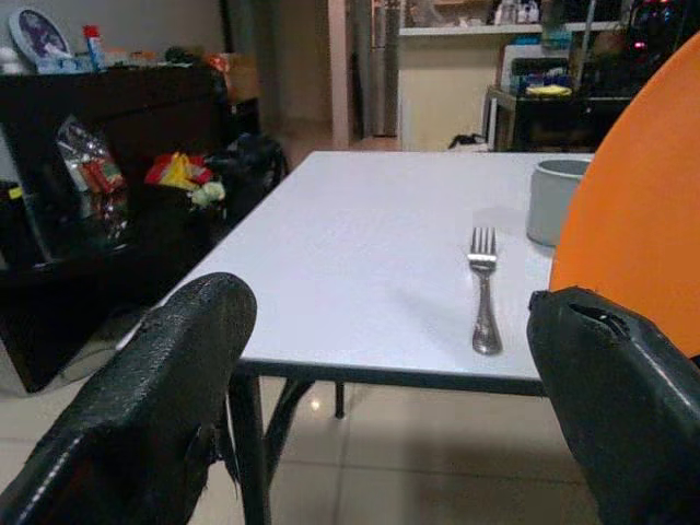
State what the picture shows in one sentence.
A white table with a fork and a grey cup on it is seen between two black gripper fingers, with a large orange object at the right edge.
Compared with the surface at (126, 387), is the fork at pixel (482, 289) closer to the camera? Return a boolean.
false
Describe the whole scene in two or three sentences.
A white-topped table stands on a pale tiled floor indoors, with a metal fork, a grey cup and a large orange rounded object toward the right side. Dark furniture with assorted items on it is on the left, and a counter and a doorway are in the background. Two black gripper fingers reach in from the bottom corners.
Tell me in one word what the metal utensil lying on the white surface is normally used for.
Eating
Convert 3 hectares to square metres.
3 hectares is 30,000 square metres.
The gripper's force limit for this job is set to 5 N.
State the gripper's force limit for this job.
The gripper's force limit is 5 N.
